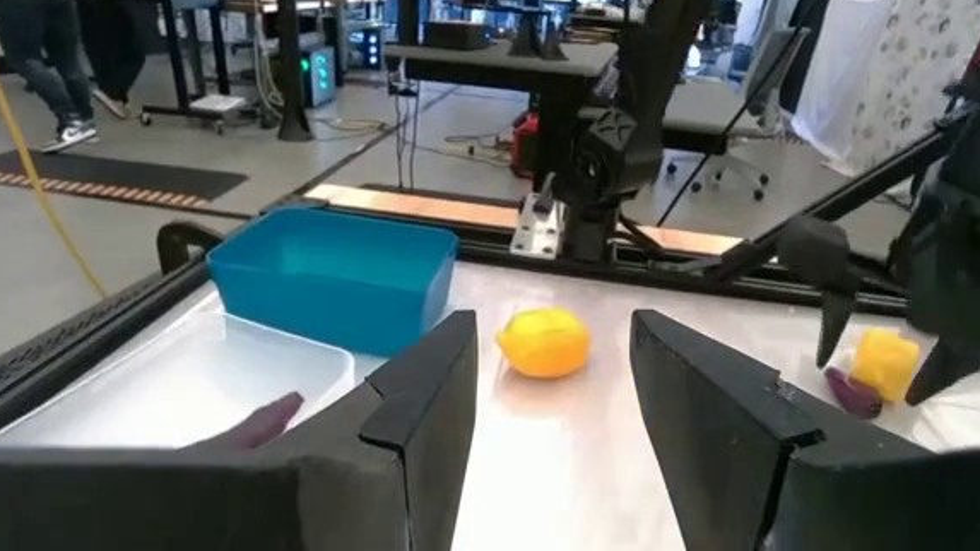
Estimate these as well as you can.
Prompt: How far away from the fingertips is the yellow fruit located at [544, 336]? I need it in cm. Just the number.
Response: 31.9

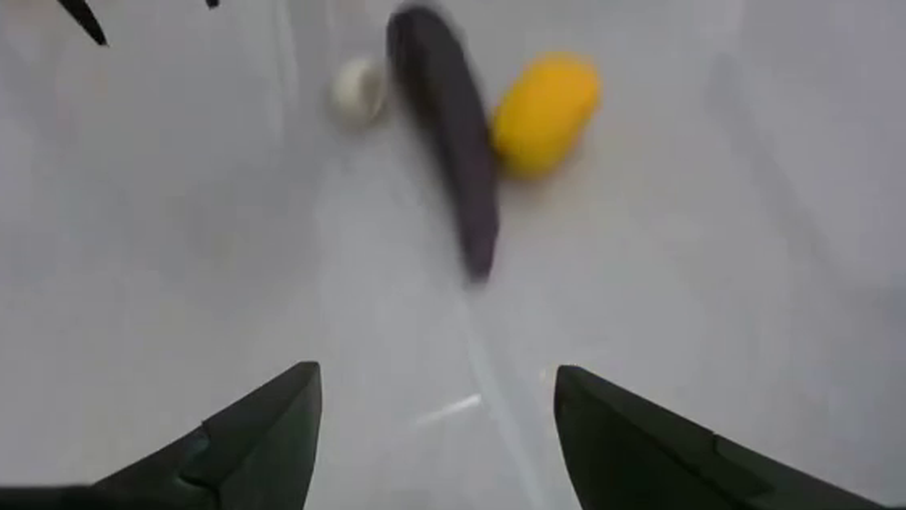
Prompt: How far away from the fingertips is the small white bulb located at [361, 81]? I need it in cm. Just the number.
Response: 22.0

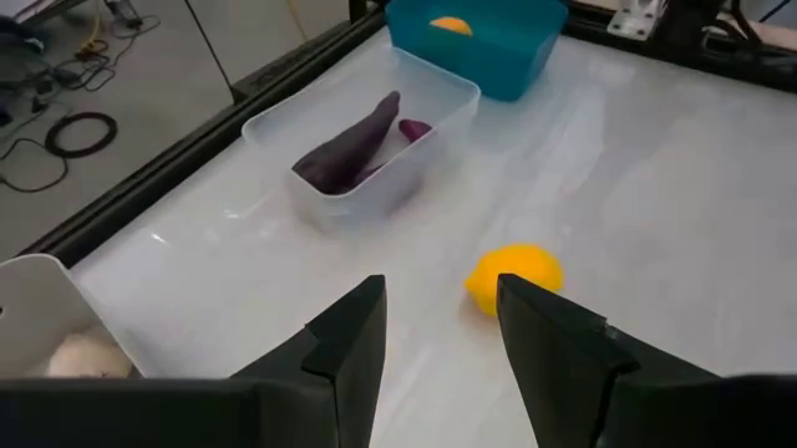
Prompt: How far away from the fingertips is the yellow fruit located at [524, 260]? I need it in cm. Just the number.
Response: 18.8

